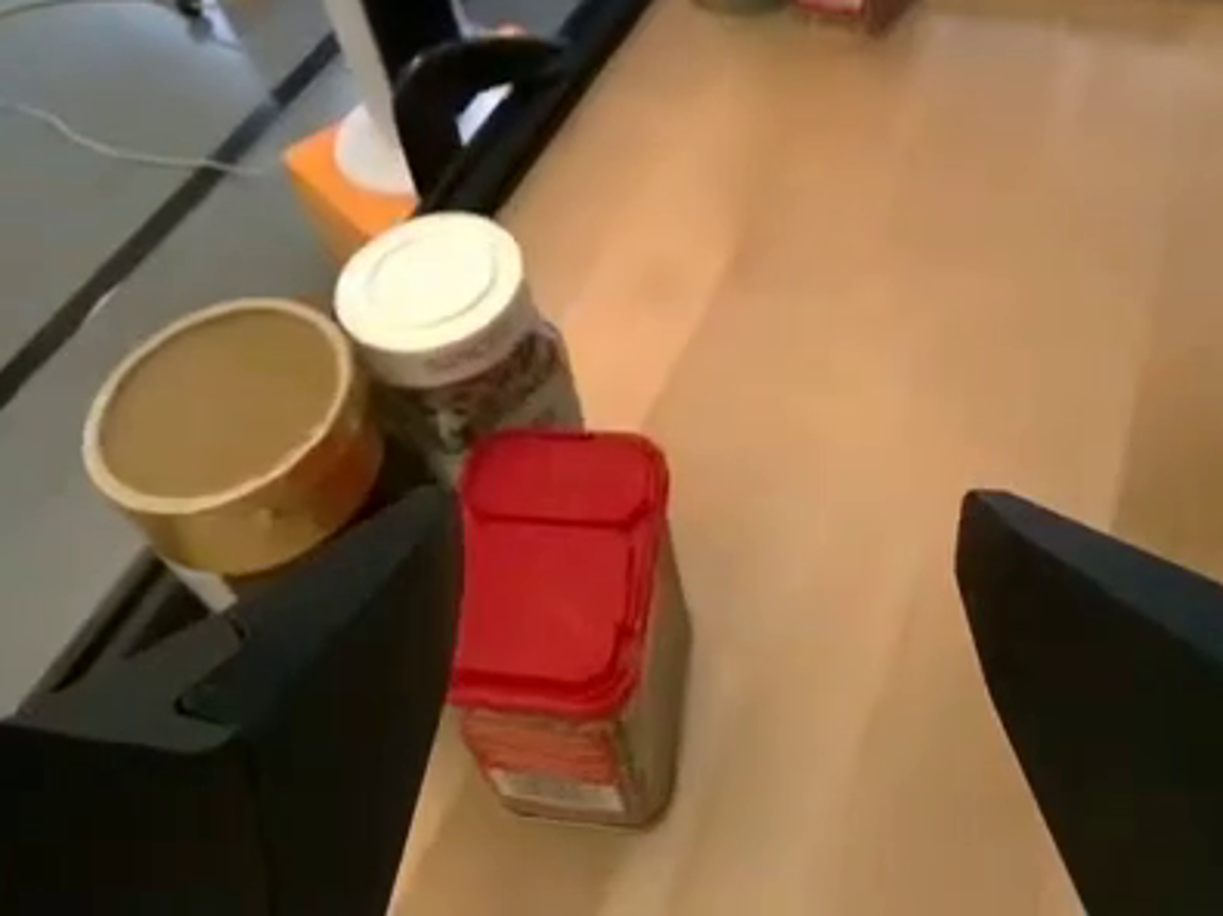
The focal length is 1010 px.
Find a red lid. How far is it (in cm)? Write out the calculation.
Position in the image: (565, 493)
Opposite edges: (551, 712), (568, 434)
Size in the image = √((568 − 551)² + (712 − 434)²) = 279 px
Physical size ≈ 6.1 cm
Depth = focal length × physical size ÷ size in the image = 1010 × 6.1 ÷ 279 = 22.1 cm
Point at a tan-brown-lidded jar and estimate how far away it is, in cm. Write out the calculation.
Position in the image: (233, 440)
Opposite edges: (124, 512), (355, 362)
Size in the image = √((355 − 124)² + (512 − 362)²) = 275 px
Physical size ≈ 5.4 cm
Depth = focal length × physical size ÷ size in the image = 1010 × 5.4 ÷ 275 = 19.8 cm
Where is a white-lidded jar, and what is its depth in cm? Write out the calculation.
Position in the image: (441, 317)
Opposite edges: (402, 223), (495, 429)
Size in the image = √((495 − 402)² + (429 − 223)²) = 226 px
Physical size ≈ 5.4 cm
Depth = focal length × physical size ÷ size in the image = 1010 × 5.4 ÷ 226 = 24.1 cm
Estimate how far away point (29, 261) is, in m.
1.877
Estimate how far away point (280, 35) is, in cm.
229.7
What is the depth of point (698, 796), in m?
0.250
